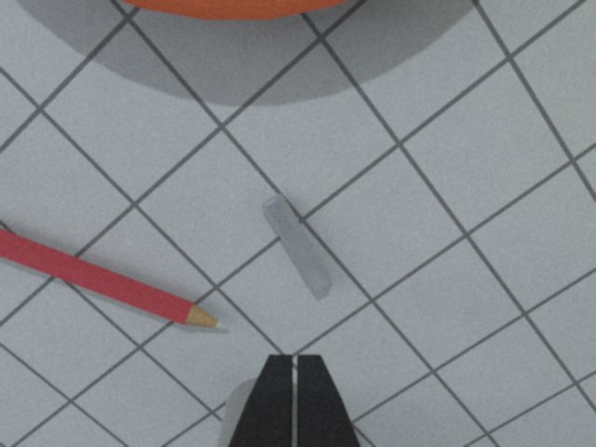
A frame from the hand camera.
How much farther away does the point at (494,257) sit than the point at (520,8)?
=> 2.5 centimetres.
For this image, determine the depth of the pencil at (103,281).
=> 13.7 centimetres.
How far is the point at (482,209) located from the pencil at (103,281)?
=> 13.3 centimetres.
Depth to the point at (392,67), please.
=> 12.3 centimetres.
